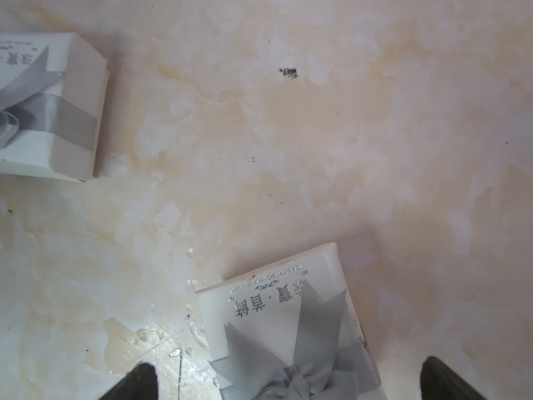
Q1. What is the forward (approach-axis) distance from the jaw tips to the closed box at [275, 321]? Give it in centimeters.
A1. 3.5 centimeters

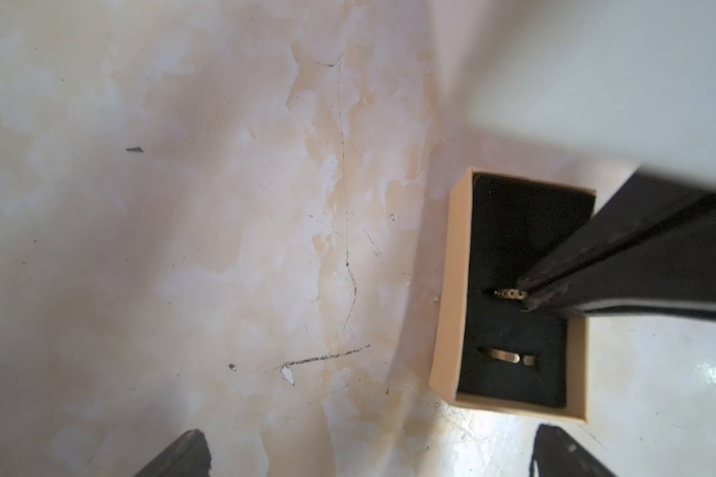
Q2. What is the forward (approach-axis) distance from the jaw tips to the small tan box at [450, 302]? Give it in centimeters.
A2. 4.6 centimeters

